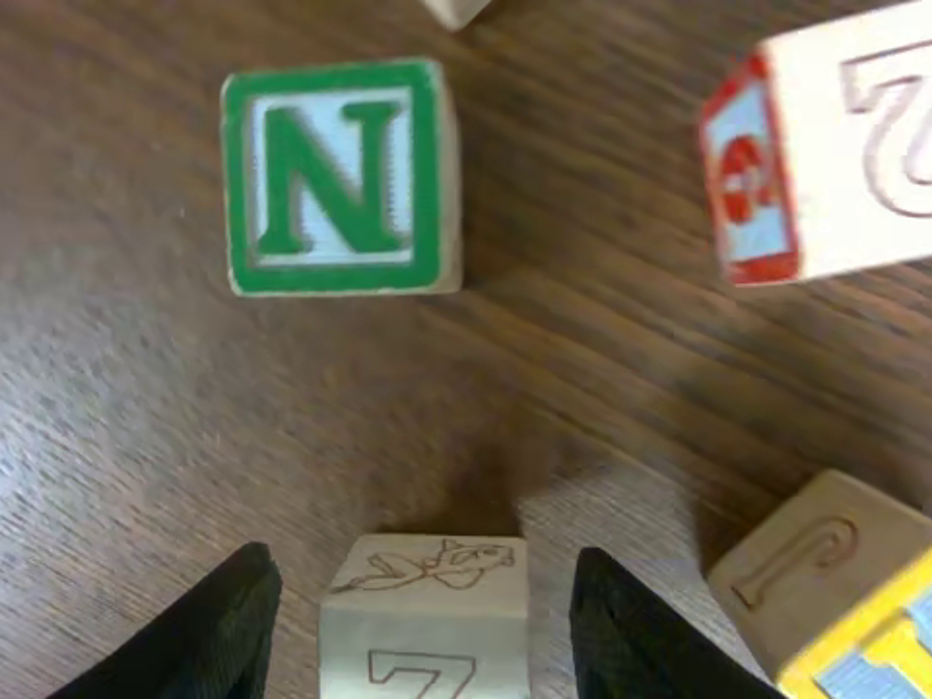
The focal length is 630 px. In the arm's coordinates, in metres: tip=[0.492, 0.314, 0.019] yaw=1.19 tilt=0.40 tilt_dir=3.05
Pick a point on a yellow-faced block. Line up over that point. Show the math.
Yellow-faced block: pixel (876, 610)
Going straight down, the gripper lands at: (418, 578)
Error right in the image ~ 0.059 m
Error up in the image ~ 0.003 m
Image right, in the arm's axes = (cos(yaw), sin(yaw)) = (cos(1.19), sin(1.19)) = (0.372, 0.928)
Image up, in the arm's axes = (-sin(yaw), cos(yaw)) = (-0.928, 0.372)
Move = error right * image right + error up * image up = 0.059 * (0.372, 0.928) + 0.003 * (-0.928, 0.372) = (0.019, 0.056) m
Goal = tip + move = (0.492, 0.314) + (0.019, 0.056) = (0.511, 0.370) m
Length of the move = sqrt(0.019**2 + 0.056**2) = 0.059 m
Lined up before moving (within 0.02 m)? 0.059 >= 0.02, so no
